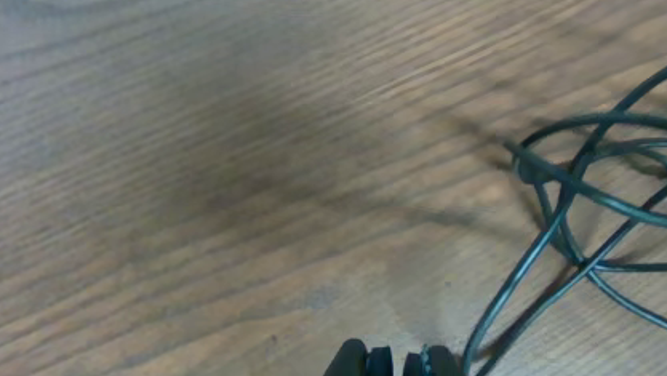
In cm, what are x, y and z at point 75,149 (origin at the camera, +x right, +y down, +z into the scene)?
(-14.0, -2.1, 30.5)

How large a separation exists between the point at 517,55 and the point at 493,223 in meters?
0.11

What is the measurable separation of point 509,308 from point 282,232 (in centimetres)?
12.5

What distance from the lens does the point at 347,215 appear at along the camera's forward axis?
281 mm

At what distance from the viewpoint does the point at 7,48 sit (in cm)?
32.7

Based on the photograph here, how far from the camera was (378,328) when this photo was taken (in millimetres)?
263

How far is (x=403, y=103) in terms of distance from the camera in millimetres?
298

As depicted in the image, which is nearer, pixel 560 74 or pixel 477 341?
pixel 477 341

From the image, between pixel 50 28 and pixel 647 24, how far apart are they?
0.36 meters

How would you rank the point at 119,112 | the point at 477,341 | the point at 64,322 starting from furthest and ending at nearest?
the point at 119,112
the point at 64,322
the point at 477,341

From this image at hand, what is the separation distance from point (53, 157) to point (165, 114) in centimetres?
6.4

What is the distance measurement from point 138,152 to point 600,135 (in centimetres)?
26.1

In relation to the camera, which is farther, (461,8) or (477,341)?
(461,8)

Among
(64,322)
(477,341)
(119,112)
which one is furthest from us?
(119,112)

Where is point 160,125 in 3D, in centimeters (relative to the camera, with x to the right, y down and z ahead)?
(-9.5, -3.5, 30.5)

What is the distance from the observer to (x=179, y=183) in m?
0.29

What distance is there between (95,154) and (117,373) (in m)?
0.12

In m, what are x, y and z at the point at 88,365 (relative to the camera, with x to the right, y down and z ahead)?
(-0.119, 0.087, 0.270)

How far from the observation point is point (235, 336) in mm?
268

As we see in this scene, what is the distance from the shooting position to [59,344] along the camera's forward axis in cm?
27.4

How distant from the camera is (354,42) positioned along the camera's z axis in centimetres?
31.2

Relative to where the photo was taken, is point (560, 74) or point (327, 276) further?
point (560, 74)

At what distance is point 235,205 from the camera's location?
288mm
